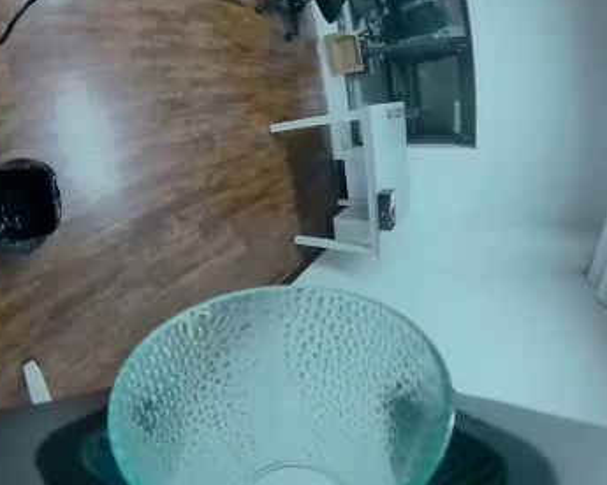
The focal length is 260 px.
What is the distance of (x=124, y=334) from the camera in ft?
3.28

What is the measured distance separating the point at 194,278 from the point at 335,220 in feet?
4.78

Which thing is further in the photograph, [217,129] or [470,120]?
[470,120]

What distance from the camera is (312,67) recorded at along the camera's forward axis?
2094 millimetres

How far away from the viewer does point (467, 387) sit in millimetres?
994

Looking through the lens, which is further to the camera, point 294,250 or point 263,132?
point 294,250

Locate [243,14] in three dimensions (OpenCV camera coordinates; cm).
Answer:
(-36.2, -149.1, 141.7)

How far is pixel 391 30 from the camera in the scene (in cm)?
204.0

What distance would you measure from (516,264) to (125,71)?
8.607ft

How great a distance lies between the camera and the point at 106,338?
3.054 feet

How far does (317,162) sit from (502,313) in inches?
69.23

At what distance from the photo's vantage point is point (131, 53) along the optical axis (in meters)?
0.92

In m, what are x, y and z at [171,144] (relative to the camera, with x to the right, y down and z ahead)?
(-0.628, -0.478, 1.159)

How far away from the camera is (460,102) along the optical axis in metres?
1.99

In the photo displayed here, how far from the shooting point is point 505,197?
1873mm

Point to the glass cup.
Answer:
(278,392)

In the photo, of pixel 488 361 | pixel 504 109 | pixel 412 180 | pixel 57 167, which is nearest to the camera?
pixel 57 167

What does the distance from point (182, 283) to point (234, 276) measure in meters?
0.36
